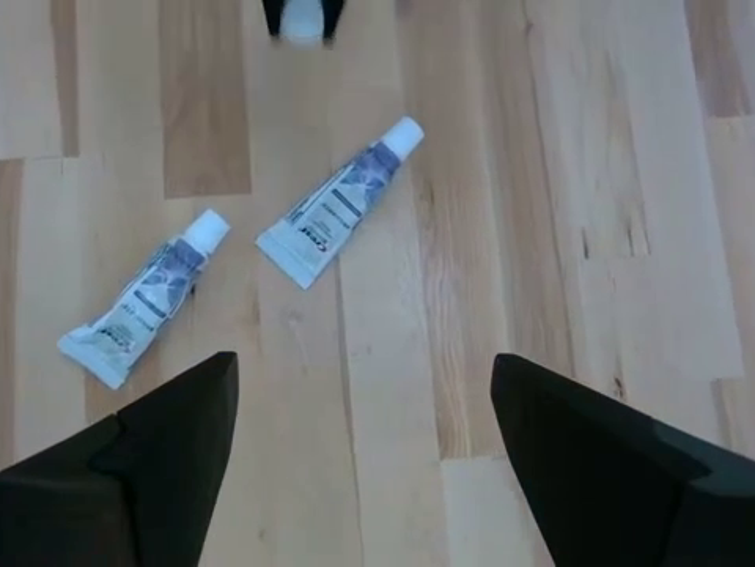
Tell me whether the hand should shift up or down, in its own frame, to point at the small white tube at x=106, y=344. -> down
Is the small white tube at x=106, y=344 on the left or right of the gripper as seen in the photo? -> left
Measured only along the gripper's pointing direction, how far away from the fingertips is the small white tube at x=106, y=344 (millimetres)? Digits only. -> 125
